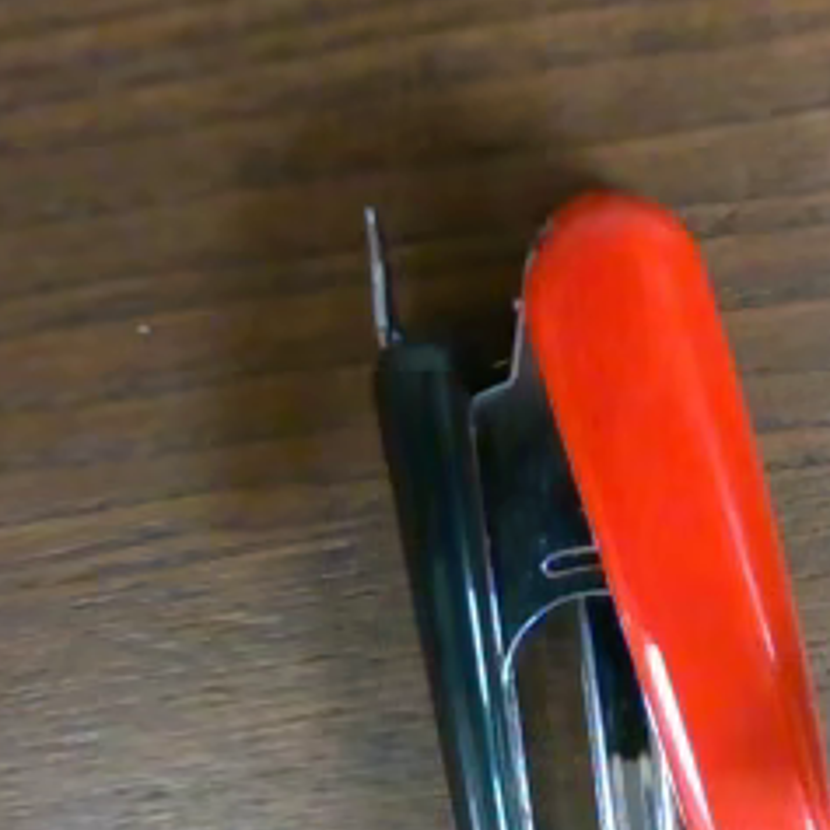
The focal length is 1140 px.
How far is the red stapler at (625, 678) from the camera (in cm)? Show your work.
Real span ≈ 3.5 cm
Edge pixels: (438, 715), (799, 645)
Span in pixels = √((799 − 438)² + (715 − 645)²) = 368 px
Distance = focal length × real span / span in pixels = 1140 × 3.5 / 368 = 10.8 cm
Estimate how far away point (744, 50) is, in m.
0.110
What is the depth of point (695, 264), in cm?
9.6
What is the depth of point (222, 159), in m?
0.112
